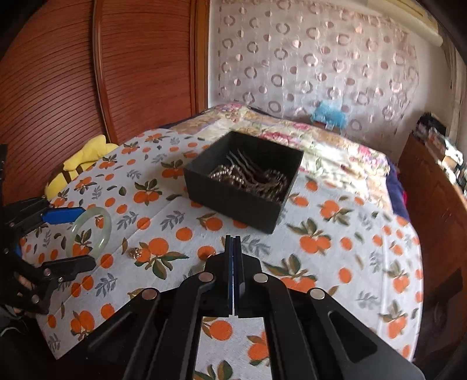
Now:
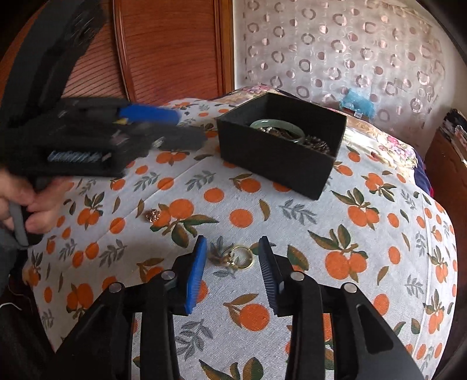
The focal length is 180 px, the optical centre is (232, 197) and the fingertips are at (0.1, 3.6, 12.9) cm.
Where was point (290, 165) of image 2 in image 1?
[246, 208]
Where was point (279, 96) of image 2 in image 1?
[241, 133]
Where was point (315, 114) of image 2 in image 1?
[273, 152]
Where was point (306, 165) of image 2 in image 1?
[259, 209]
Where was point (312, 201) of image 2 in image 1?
[267, 235]
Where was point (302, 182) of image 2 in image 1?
[258, 220]
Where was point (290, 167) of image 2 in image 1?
[246, 210]
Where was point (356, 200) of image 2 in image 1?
[309, 230]
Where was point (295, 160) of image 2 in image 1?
[249, 204]
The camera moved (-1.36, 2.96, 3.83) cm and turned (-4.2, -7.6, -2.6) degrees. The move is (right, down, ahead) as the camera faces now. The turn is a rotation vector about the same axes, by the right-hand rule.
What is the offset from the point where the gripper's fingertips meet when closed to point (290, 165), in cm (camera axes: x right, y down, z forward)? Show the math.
In image 1: (246, 208)
Lens distortion: small
With the camera's turn undone = (246, 208) rotated by (4.2, 7.6, 2.6) degrees = (270, 196)
Parallax in y = 196 - 165 = 31 px
Pixels from centre = 196 - 197 = -1 px
Depth = (focal length * move down - pixels from centre * move ahead) / parallax = (180 * 2.96 - (-1) * 3.83) / 31 = (532.8 - (-3.83)) / 31 = 536.63 / 31 = 17.3 cm
Right of the camera ~ 5.9 cm
Down from the camera ~ -3.2 cm
From the fingertips = (right, down, depth) - fingertips = (5.9, -3.2, 17.3) - (0.1, 3.6, 12.9) = (5.8, -6.8, 4.4) cm
Between the fingers? no
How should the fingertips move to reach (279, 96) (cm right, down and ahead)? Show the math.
In image 1: (241, 133)
Lens distortion: too large to triangulate
Depth ~ 23.5 cm
Right of the camera ~ 7.1 cm
Down from the camera ~ -15.3 cm
From the fingertips = (right, down, depth) - fingertips = (7.1, -15.3, 23.5) - (0.1, 3.6, 12.9) = (7.0, -18.9, 10.6) cm
Between the fingers? no
